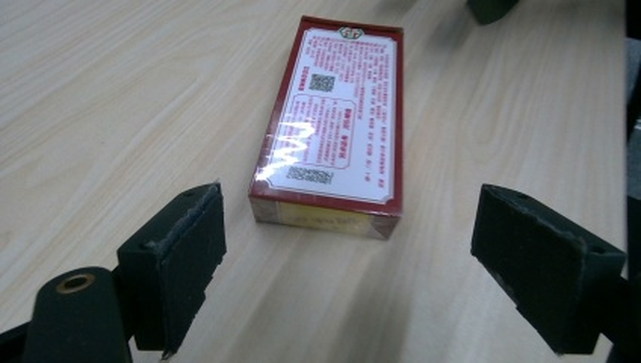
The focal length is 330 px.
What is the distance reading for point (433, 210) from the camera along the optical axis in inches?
5.93

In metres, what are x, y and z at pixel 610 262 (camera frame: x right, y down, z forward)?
(0.054, 0.015, 0.061)

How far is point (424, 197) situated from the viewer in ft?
0.51

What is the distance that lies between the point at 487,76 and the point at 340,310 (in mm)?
166

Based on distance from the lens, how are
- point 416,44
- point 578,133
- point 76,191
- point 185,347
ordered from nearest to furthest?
point 185,347
point 76,191
point 578,133
point 416,44

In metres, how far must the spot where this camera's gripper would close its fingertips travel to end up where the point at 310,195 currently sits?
0.02

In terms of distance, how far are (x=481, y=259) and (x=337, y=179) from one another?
58 mm

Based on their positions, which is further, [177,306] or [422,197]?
[422,197]

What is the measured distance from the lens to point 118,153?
0.524 ft

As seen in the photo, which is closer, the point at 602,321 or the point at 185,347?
the point at 602,321

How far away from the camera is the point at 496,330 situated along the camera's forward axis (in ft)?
0.41

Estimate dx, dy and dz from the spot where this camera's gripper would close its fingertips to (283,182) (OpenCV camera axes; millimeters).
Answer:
(-24, -7, 14)

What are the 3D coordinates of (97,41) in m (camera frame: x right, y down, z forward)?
(-0.140, -0.088, 0.204)

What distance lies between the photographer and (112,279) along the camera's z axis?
0.207 feet

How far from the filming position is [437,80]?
19.7cm

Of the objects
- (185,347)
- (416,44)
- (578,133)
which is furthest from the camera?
(416,44)

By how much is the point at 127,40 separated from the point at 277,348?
0.20 meters

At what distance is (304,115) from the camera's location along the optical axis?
0.15 m

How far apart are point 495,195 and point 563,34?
215 millimetres

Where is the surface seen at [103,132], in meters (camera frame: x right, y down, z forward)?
(-0.111, -0.025, 0.166)

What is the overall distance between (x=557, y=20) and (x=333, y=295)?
255mm

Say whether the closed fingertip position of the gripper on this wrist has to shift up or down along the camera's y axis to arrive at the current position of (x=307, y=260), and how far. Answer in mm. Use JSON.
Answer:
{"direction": "down", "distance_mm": 25}

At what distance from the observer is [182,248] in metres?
0.07

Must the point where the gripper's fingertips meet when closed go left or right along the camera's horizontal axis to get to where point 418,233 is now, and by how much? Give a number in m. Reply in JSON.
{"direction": "right", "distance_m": 0.033}

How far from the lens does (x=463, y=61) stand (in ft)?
0.68

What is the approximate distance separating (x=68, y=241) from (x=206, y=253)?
0.302 ft
